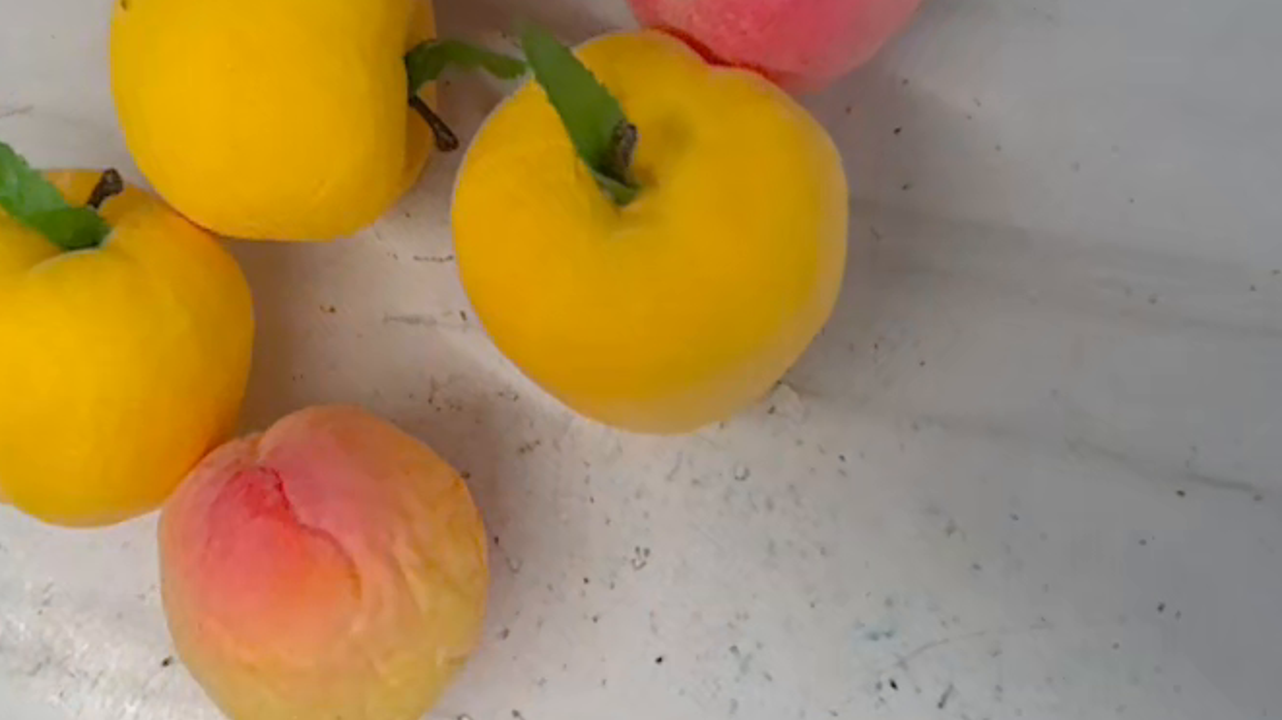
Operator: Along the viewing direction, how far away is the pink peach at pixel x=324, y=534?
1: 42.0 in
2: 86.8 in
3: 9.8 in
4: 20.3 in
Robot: 3
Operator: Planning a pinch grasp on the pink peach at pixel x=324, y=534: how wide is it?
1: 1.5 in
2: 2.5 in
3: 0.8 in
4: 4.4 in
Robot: 2
